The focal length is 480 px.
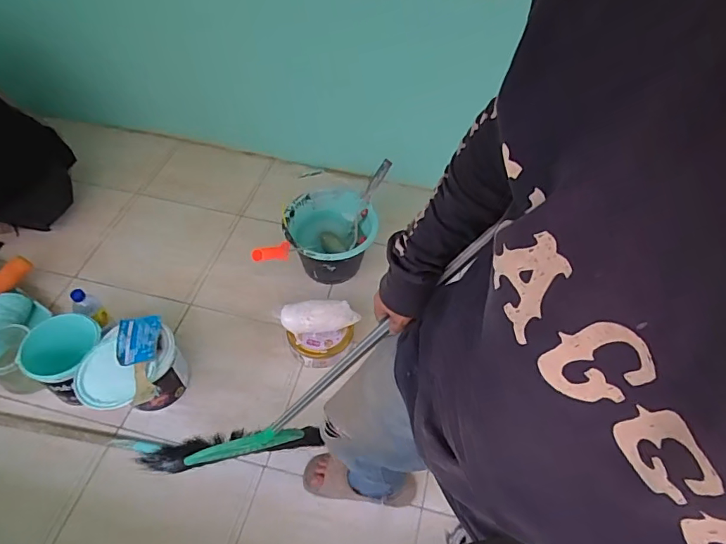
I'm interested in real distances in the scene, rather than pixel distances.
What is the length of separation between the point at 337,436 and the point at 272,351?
689 millimetres

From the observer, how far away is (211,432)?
127.2 cm

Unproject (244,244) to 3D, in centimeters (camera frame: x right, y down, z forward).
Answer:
(-39.9, -9.2, 163.2)

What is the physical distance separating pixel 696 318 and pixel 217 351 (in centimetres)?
133.6

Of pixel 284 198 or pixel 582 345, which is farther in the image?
pixel 284 198

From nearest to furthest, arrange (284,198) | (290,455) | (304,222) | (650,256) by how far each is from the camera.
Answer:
(650,256), (290,455), (304,222), (284,198)

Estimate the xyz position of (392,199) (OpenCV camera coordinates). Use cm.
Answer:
(10.5, -25.5, 168.2)

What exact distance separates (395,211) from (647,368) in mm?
1506

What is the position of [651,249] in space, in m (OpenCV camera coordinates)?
(0.115, -0.009, 0.189)

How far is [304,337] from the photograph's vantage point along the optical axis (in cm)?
135.3

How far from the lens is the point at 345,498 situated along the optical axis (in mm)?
1134

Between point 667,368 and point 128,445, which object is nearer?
point 667,368

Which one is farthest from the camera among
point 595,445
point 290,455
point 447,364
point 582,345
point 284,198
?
point 284,198

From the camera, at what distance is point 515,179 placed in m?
0.261

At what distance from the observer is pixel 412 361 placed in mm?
560

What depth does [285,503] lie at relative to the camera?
1.152 meters

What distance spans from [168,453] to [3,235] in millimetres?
1099

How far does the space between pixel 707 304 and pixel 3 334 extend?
1.643 m

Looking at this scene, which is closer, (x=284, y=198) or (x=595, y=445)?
(x=595, y=445)

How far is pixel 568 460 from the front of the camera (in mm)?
284

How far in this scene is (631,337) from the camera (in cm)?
22.3

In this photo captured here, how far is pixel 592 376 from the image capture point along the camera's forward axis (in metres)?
0.247

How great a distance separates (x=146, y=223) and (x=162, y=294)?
312 mm
